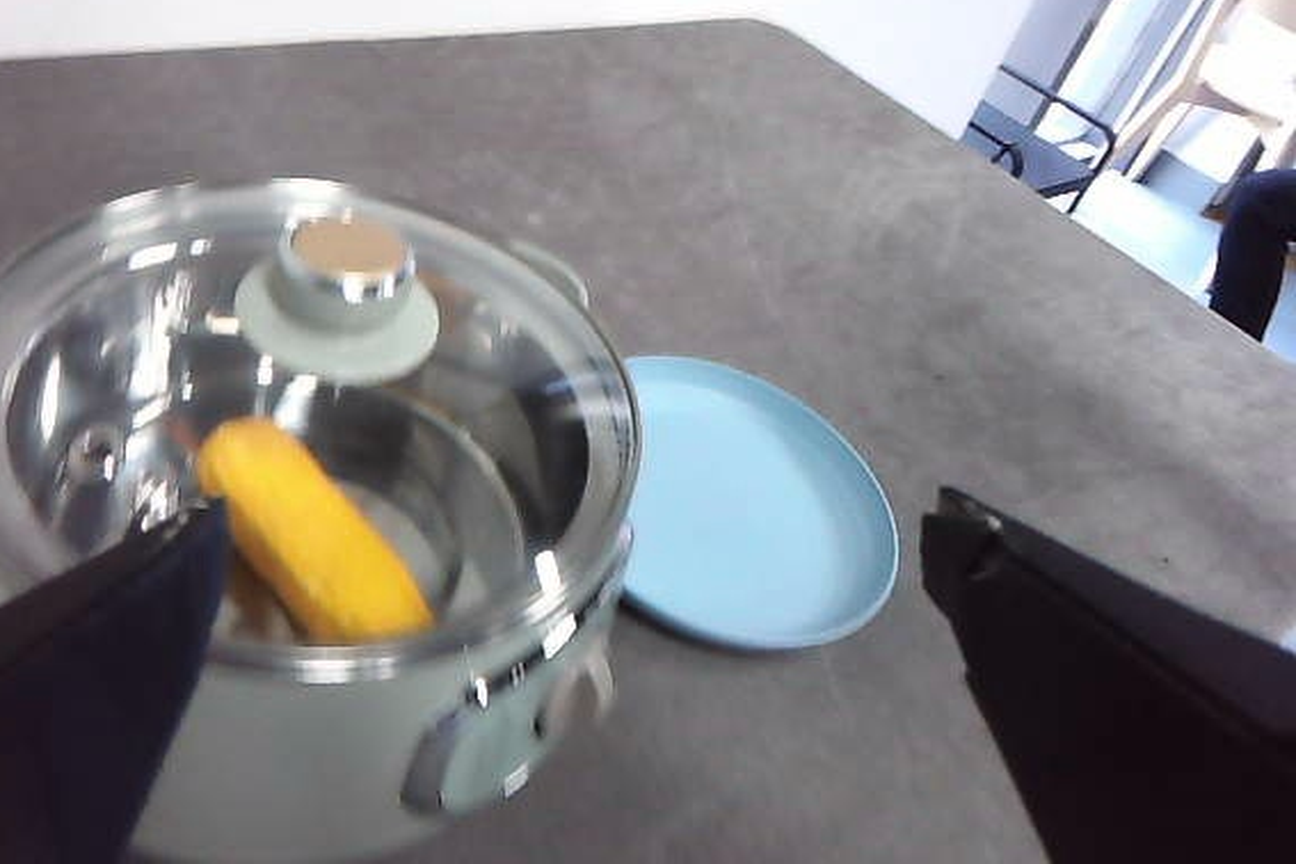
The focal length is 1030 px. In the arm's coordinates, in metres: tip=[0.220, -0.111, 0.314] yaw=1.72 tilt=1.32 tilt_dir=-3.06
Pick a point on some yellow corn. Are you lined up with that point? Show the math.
Yellow corn: pixel (309, 533)
Where the gripper would land, going straight down: below the picture
Error right in the picture ≈ -0.054 m
Error up in the picture ≈ 0.183 m
Picture right, in the arm's axes = (cos(yaw), sin(yaw)) = (cos(1.72), sin(1.72)) = (-0.149, 0.989)
Picture up, in the arm's axes = (-sin(yaw), cos(yaw)) = (-0.989, -0.149)
Move = error right × picture right + error up × picture up = -0.054 × (-0.149, 0.989) + 0.183 × (-0.989, -0.149) = (-0.173, -0.081) m
New position = tip + move = (0.220, -0.111) + (-0.173, -0.081) = (0.047, -0.192) m
Distance to move = √((-0.173)² + (-0.081)²) = 0.191 m
Lined up (within 0.02 m)? 0.191 ≥ 0.02, so no
